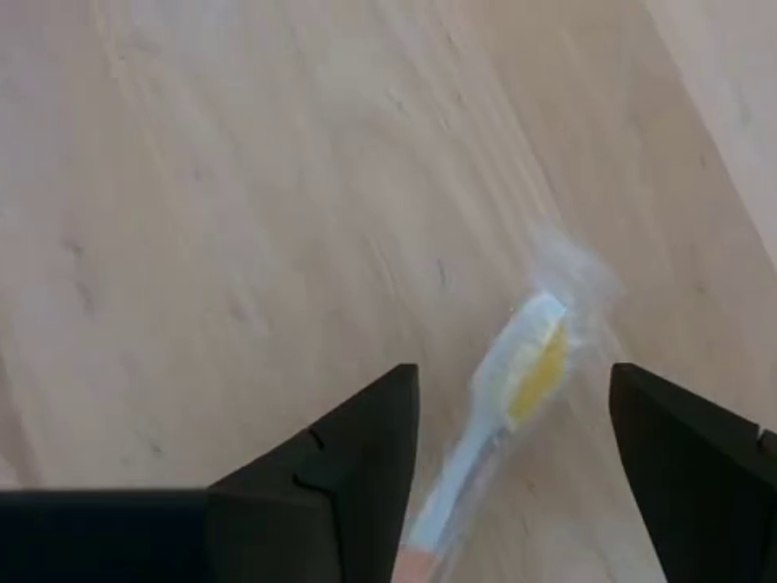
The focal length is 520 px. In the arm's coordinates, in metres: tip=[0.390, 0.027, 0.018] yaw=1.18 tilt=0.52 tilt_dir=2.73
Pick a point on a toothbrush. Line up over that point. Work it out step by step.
Toothbrush: at (517, 379)
Spot straight below the gripper: (505, 380)
Offset right in the image ≈ 0.003 m
Offset up in the image ≈ 0.000 m
Image right, in the arm's axes = (cos(yaw), sin(yaw)) = (cos(1.18), sin(1.18)) = (0.381, 0.925)
Image up, in the arm's axes = (-sin(yaw), cos(yaw)) = (-0.925, 0.381)
Move = offset right × image right + offset up × image up = 0.003 × (0.381, 0.925) + 0.000 × (-0.925, 0.381) = (0.001, 0.003) m
Target = tip + move = (0.390, 0.027) + (0.001, 0.003) = (0.391, 0.030) m
Length of the move = √(0.001² + 0.003²) = 0.003 m
Lined up before moving (within 0.02 m)? 0.003 < 0.02, so yes
